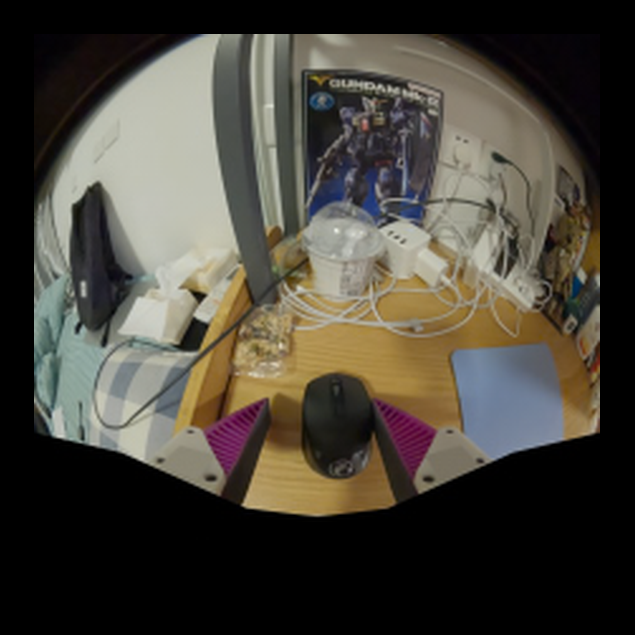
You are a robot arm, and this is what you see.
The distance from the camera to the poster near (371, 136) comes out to 21 centimetres.
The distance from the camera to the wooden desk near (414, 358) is 23 centimetres.
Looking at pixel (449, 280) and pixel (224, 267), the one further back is pixel (224, 267).
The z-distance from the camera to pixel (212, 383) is 19 centimetres.
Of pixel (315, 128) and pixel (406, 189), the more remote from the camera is pixel (406, 189).
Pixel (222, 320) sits 22 centimetres from the camera.
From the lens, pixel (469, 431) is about 17 centimetres away.
